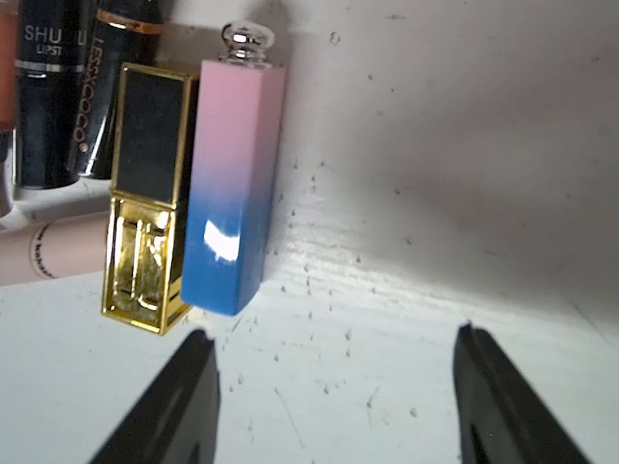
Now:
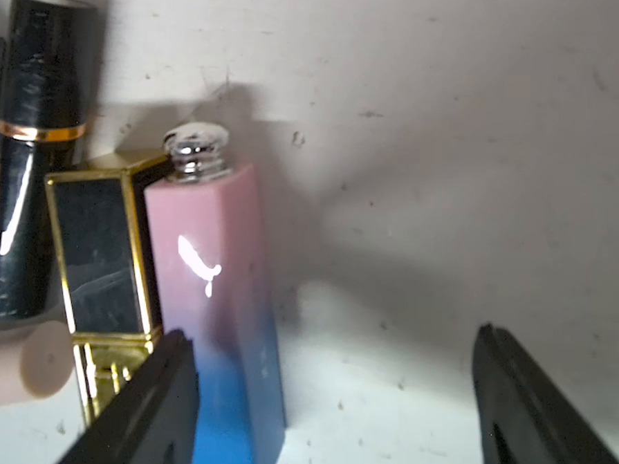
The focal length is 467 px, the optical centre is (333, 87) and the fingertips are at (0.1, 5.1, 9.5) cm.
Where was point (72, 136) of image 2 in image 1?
[156, 32]
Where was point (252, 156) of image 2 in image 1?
[295, 53]
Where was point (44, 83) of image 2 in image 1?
out of view
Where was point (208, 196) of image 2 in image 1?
[253, 78]
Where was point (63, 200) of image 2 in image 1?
[134, 89]
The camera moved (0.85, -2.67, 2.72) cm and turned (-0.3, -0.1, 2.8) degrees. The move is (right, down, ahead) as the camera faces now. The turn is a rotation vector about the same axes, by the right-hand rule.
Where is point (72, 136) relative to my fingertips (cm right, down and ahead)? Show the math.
Same point in image 1: (156, 32)
Lens distortion: small
With the camera's turn undone = (156, 32) rotated by (0.3, 0.1, -2.8) degrees = (154, 38)
Disparity in y = 38 - 136 = -98 px
Pixels from centre = 38 - 87 = -49 px
Depth = (focal length · move down - pixels from centre · move ahead) / disparity = (467 · (-2.67) - (-49) · 2.72) / (-98) = (-1246.89 - (-133.28)) / (-98) = -1113.61 / (-98) = 11.4 cm
Right of the camera = (x - centre x) · depth / focal length = (72 - 333) · 11.4 / 467 = -6.4 cm
Down from the camera = (y - centre y) · depth / focal length = (136 - 87) · 11.4 / 467 = 1.2 cm
Offset = (right, down, depth) - fingertips = (-6.4, 1.2, 11.4) - (0.1, 5.1, 9.5) = (-6.5, -3.9, 1.9) cm
Between the fingers? no
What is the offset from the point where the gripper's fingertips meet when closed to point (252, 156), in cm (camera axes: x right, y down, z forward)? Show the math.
Same point in image 1: (295, 53)
Lens distortion: small
With the camera's turn undone = (295, 53) rotated by (0.3, 0.1, -2.8) degrees = (294, 52)
Disparity in y = 52 - 156 = -104 px
Pixels from centre = 52 - 87 = -35 px
Depth = (focal length · move down - pixels from centre · move ahead) / disparity = (467 · (-2.67) - (-35) · 2.72) / (-104) = (-1246.89 - (-95.2)) / (-104) = -1151.69 / (-104) = 11.1 cm
Right of the camera = (x - centre x) · depth / focal length = (252 - 333) · 11.1 / 467 = -1.9 cm
Down from the camera = (y - centre y) · depth / focal length = (156 - 87) · 11.1 / 467 = 1.6 cm
Offset = (right, down, depth) - fingertips = (-1.9, 1.6, 11.1) - (0.1, 5.1, 9.5) = (-2.0, -3.5, 1.6) cm
Between the fingers? no
